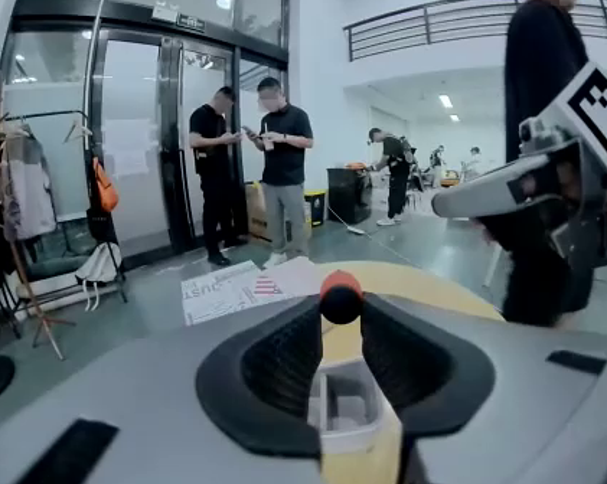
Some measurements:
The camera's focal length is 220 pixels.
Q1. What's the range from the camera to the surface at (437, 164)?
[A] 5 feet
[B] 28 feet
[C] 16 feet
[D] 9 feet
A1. [C]

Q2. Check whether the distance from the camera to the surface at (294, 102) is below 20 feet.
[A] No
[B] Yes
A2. [B]

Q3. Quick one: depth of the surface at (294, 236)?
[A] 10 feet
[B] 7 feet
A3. [B]

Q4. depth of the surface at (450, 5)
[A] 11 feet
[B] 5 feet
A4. [B]

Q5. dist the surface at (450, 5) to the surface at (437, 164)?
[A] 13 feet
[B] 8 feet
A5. [A]

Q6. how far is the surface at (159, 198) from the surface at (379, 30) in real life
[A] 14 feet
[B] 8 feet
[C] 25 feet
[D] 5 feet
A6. [A]

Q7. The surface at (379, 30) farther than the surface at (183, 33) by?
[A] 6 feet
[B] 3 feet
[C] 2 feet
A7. [B]

